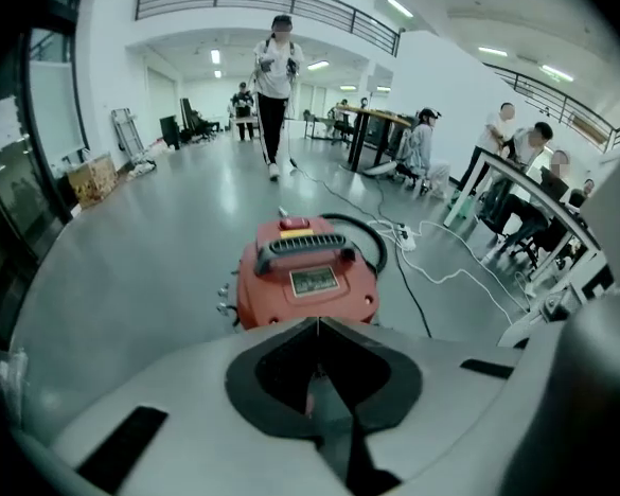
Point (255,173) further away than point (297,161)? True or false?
false
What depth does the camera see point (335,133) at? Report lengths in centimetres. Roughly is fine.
~357 cm
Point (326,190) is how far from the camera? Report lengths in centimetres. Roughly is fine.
~142 cm
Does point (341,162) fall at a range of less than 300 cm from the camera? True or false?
true
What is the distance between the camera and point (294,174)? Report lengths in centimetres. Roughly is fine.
~165 cm
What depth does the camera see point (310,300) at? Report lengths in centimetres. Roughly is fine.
~15 cm
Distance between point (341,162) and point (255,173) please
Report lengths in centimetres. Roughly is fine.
~131 cm
